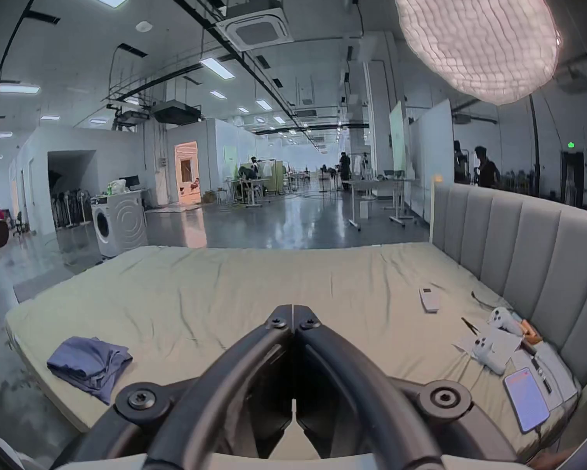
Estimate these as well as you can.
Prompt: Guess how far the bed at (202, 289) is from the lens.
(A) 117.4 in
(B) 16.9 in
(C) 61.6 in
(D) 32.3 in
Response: (D)

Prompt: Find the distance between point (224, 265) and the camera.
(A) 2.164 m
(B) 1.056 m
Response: (B)

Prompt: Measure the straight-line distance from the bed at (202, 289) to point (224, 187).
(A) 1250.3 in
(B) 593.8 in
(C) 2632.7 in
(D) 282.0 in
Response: (D)

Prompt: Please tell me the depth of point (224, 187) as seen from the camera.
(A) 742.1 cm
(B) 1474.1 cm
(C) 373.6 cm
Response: (A)

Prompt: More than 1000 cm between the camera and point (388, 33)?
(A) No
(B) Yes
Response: (A)

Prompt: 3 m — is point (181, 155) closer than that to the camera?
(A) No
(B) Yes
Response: (A)

